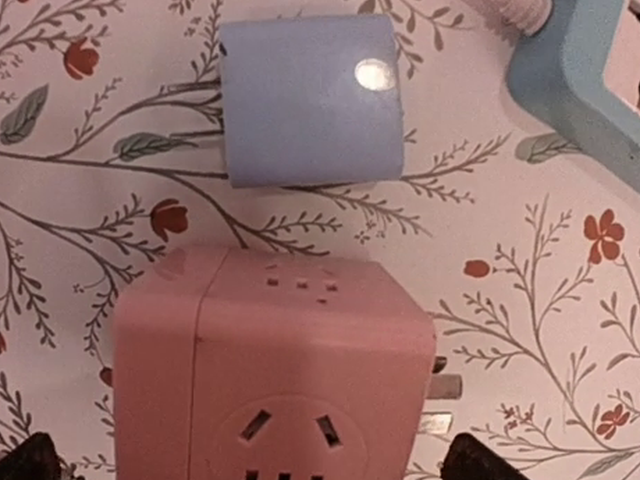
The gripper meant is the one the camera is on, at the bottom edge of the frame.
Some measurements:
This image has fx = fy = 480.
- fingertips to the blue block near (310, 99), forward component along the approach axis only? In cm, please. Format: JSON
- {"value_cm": 4.4}
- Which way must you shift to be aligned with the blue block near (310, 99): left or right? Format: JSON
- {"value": "right"}
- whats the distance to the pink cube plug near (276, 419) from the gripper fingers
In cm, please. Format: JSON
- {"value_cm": 2.1}
